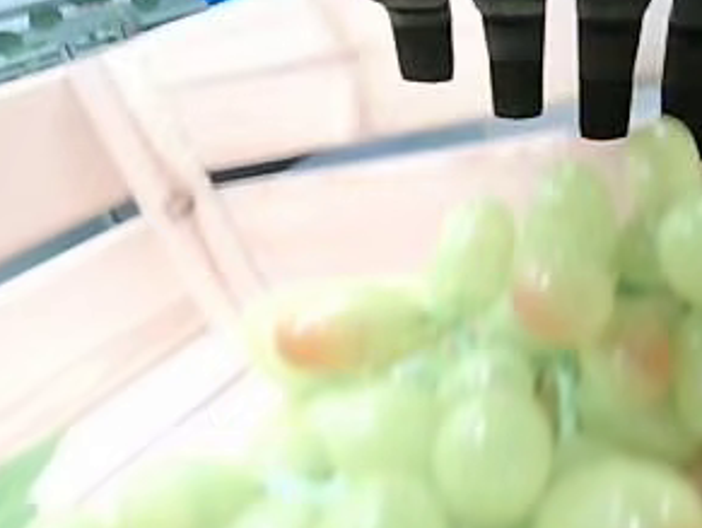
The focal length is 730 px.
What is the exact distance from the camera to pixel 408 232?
0.916ft

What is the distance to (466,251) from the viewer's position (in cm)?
15.0

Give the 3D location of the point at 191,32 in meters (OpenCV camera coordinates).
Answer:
(-0.059, -0.090, 0.304)

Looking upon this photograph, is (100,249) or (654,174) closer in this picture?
(654,174)

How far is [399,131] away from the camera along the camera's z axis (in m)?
0.257

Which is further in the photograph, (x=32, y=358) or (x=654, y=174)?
(x=32, y=358)

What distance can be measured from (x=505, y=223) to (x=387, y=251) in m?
0.140

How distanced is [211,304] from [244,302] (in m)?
0.015

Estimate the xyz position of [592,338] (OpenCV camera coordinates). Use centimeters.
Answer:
(4.4, 1.4, 13.3)

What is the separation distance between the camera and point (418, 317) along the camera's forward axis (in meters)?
0.149

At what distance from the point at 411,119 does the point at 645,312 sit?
0.134 meters

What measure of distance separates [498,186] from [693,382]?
120 mm

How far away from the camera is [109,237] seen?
1.120 ft

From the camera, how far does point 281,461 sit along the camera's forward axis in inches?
5.40

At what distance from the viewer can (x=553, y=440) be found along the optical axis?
12.6cm

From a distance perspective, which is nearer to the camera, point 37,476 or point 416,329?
point 416,329

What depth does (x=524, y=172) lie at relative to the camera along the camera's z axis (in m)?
0.228

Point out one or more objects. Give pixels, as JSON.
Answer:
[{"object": "grapes", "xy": [536, 471]}]
